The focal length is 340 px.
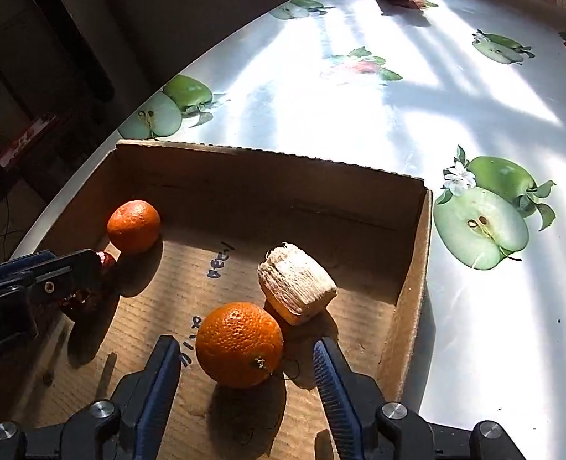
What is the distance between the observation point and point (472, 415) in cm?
11.4

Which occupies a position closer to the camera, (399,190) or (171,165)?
(399,190)

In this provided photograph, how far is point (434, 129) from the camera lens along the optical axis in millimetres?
217

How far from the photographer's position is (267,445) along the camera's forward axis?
0.399ft

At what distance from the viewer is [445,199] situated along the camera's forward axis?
0.597ft

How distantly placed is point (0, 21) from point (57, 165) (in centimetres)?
85.6

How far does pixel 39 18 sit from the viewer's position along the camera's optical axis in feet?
3.608

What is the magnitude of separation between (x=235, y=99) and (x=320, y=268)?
0.668 feet

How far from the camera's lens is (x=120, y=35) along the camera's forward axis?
143.3 cm

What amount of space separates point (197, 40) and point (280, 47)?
1.422m

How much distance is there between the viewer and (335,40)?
32.8cm

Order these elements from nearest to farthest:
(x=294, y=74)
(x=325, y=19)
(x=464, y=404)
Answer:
(x=464, y=404), (x=294, y=74), (x=325, y=19)

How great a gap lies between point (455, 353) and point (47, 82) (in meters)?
1.921

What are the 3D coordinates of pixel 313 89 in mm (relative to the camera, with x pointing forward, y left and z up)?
(271, -28, 119)

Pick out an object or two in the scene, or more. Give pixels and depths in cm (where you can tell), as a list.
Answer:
- orange tangerine (133,227): 17.9 cm
- shallow cardboard tray (412,272)

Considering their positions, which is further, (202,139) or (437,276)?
(202,139)

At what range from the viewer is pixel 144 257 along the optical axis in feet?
0.630

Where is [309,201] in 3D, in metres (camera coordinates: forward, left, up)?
(0.181, -0.014, 0.015)
